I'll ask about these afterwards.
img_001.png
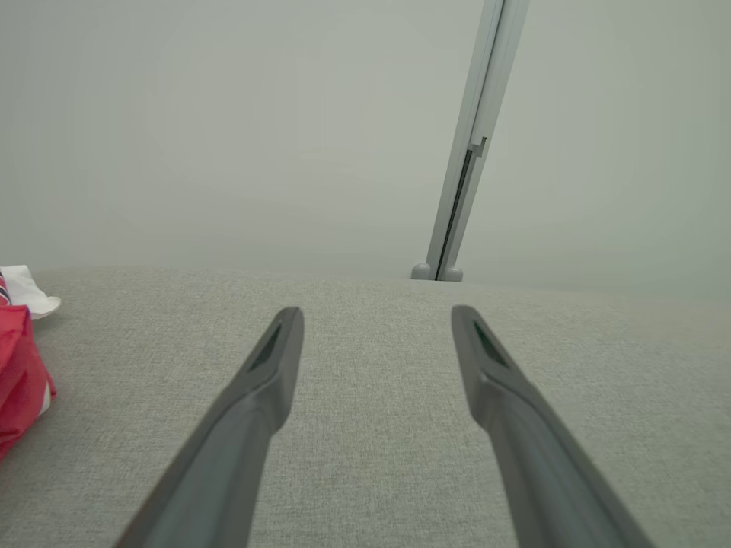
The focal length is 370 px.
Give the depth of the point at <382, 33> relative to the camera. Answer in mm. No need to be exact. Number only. 601
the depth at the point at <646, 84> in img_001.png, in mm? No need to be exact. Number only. 647
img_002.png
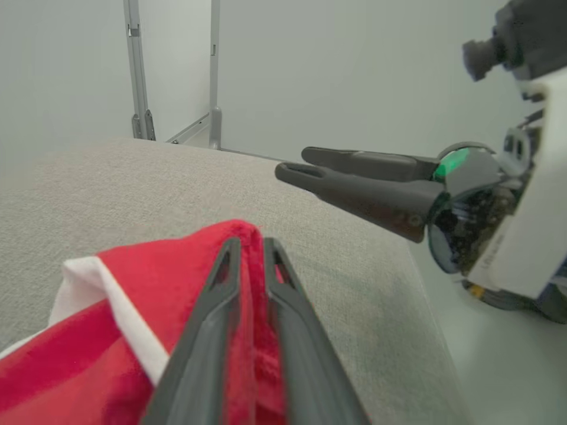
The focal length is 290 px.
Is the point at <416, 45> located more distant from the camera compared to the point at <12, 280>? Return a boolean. true
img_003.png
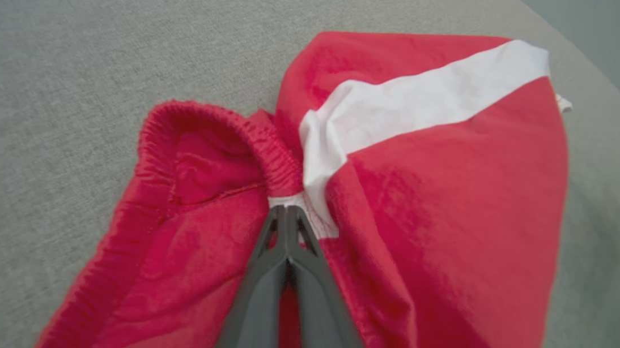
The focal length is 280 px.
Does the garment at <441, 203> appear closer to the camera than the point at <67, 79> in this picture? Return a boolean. true
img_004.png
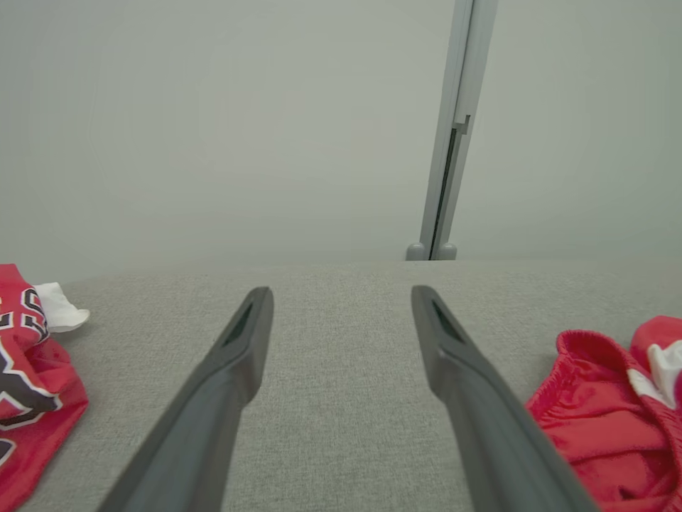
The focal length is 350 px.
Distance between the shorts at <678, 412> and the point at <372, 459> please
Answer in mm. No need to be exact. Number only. 186
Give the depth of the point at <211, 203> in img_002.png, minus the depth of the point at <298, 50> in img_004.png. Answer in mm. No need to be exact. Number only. -273
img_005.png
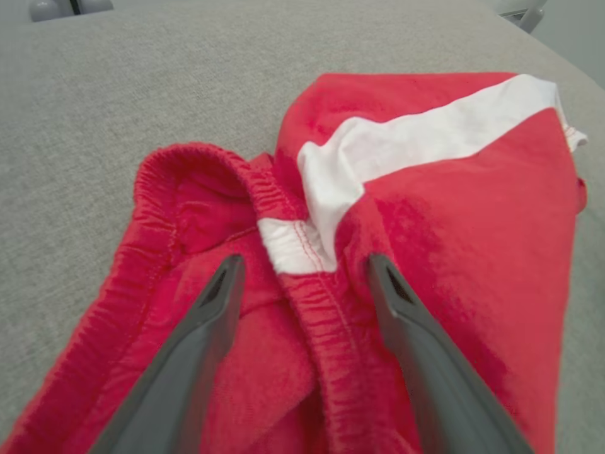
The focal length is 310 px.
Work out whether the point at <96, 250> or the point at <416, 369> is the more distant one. point at <96, 250>
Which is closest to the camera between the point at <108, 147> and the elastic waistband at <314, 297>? elastic waistband at <314, 297>
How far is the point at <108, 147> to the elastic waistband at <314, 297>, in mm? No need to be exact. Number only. 124
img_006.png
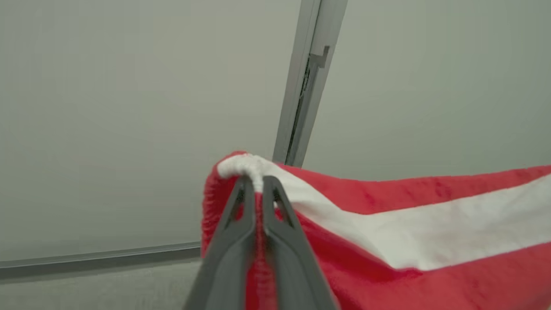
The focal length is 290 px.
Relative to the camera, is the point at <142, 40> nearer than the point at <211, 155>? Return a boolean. true
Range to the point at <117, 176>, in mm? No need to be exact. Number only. 485
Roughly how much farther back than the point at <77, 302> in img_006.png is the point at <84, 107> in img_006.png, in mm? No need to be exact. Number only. 208
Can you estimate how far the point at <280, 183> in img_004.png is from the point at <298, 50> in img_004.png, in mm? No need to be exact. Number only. 233
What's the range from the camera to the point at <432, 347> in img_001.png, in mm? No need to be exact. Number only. 326
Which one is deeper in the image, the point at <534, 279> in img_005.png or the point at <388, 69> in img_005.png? point at <388, 69> in img_005.png
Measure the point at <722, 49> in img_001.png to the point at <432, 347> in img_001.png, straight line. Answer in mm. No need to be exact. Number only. 806
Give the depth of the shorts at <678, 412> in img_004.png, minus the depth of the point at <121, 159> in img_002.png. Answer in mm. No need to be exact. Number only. -199
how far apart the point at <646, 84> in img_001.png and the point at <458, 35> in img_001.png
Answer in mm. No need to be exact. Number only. 365
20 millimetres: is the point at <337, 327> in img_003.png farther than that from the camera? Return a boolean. true
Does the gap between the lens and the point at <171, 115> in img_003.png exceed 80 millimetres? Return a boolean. true
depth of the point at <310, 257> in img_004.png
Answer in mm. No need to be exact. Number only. 779
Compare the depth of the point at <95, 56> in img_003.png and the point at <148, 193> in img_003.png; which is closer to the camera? point at <148, 193> in img_003.png
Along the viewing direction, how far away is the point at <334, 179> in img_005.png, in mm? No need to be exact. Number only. 122
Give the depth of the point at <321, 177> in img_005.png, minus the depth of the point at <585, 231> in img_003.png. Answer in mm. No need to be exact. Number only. -93
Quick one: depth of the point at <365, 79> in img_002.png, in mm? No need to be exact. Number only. 974
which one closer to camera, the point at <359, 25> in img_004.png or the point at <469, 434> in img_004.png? point at <469, 434> in img_004.png
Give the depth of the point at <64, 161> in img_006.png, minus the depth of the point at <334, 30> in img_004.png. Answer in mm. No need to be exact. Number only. -144
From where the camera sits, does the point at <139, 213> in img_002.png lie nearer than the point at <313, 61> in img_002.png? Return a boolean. true
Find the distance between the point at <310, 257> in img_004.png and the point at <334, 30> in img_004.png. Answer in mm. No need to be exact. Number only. 427
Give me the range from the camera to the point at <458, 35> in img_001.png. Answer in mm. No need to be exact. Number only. 609
